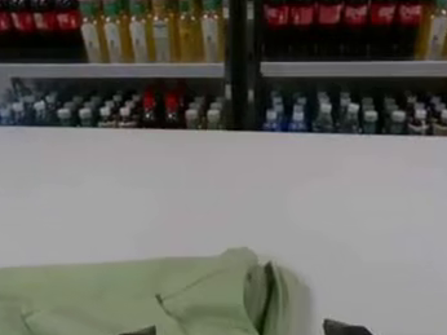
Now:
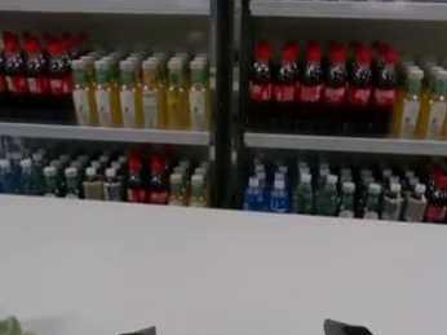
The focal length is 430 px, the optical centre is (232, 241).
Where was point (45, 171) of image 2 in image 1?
[59, 113]
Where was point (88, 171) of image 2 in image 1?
[102, 111]
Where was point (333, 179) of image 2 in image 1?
[355, 108]
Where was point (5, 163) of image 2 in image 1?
[19, 107]
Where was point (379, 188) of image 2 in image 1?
[403, 115]
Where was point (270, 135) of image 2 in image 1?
[288, 63]
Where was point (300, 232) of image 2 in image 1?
[322, 150]
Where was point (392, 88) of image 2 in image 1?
[418, 3]
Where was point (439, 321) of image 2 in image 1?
out of view
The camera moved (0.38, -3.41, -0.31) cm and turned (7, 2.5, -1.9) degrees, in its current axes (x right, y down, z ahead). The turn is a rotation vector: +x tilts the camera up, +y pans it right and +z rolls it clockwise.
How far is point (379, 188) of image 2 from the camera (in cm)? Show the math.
Same point in image 1: (403, 115)
Lens distortion: small
Corrected for the turn = (403, 115) rotated by (-7, -2.5, 1.9) degrees = (380, 177)
Disparity in y = 177 - 188 = -11 px
Pixels from centre = 177 - 241 = -64 px
Depth = (focal length × move down - pixels from centre × move ahead) / disparity = (430 × (-3.41) - (-64) × (-0.31)) / (-11) = (-1466.3 - 19.84) / (-11) = -1486.14 / (-11) = 135.1 cm
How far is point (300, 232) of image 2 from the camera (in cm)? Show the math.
Same point in image 1: (322, 150)
Lens distortion: small
Corrected for the turn = (322, 150) rotated by (-7, -2.5, 1.9) degrees = (303, 207)
Disparity in y = 207 - 232 = -25 px
Pixels from centre = 207 - 241 = -34 px
Depth = (focal length × move down - pixels from centre × move ahead) / disparity = (430 × (-3.41) - (-34) × (-0.31)) / (-25) = (-1466.3 - 10.54) / (-25) = -1476.84 / (-25) = 59.1 cm
